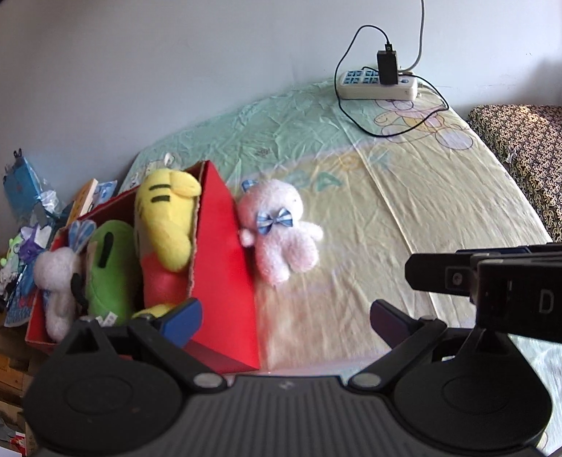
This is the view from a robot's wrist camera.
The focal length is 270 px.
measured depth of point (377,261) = 28 cm
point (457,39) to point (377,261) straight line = 65 cm
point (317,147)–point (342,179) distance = 9 cm
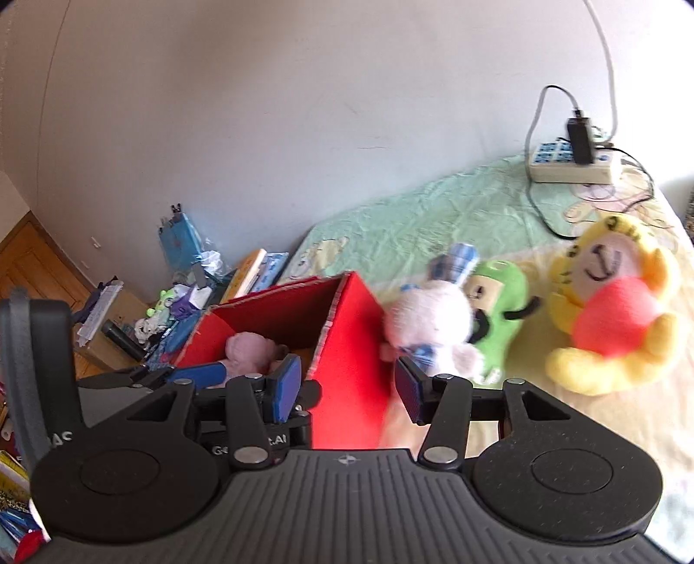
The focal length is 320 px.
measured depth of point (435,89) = 50 cm
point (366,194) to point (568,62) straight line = 53 cm
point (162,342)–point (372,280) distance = 82 cm
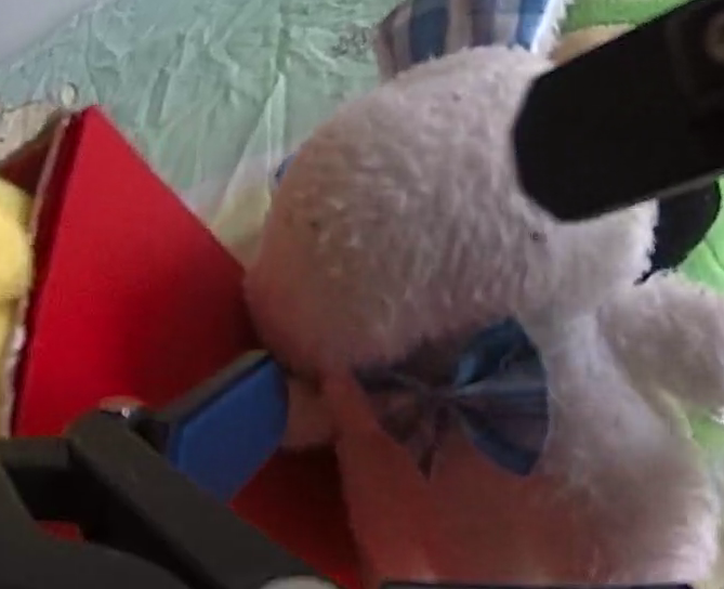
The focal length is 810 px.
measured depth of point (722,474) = 20 cm
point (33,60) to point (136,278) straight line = 52 cm
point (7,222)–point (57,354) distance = 3 cm
